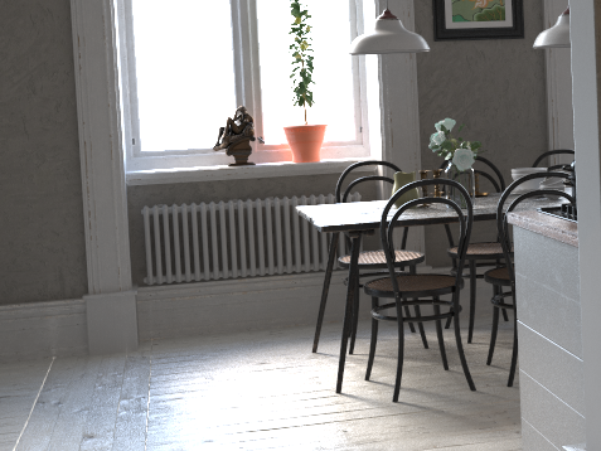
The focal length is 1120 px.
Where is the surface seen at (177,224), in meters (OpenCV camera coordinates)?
(-0.65, -0.01, 6.09)

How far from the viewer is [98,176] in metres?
5.88

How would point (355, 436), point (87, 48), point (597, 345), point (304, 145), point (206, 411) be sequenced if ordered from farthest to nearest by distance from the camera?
point (304, 145) > point (87, 48) > point (206, 411) > point (355, 436) > point (597, 345)

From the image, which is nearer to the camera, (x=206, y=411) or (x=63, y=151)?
(x=206, y=411)

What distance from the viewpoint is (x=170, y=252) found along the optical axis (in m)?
6.21

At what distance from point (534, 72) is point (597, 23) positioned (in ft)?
11.5

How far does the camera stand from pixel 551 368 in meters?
3.37

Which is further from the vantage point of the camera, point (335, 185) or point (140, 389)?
point (335, 185)

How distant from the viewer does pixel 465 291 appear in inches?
244

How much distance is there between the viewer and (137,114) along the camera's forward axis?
6.29m

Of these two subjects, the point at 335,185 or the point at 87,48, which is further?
the point at 335,185

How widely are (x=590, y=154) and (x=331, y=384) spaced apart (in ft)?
8.07

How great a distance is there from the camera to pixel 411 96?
602 centimetres

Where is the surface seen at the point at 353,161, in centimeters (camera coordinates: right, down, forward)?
(29, -35, 622)

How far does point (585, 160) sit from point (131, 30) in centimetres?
391

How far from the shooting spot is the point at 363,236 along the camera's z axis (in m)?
6.33

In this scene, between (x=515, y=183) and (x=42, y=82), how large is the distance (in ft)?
8.47

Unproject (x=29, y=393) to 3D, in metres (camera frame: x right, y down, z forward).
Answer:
(-1.19, 0.74, 5.26)

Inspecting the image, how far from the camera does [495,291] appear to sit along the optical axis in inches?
198

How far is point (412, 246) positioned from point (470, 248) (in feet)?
1.44

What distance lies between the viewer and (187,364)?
5.58 m

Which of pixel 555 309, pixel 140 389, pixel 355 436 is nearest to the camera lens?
pixel 555 309

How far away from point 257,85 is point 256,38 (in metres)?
0.26
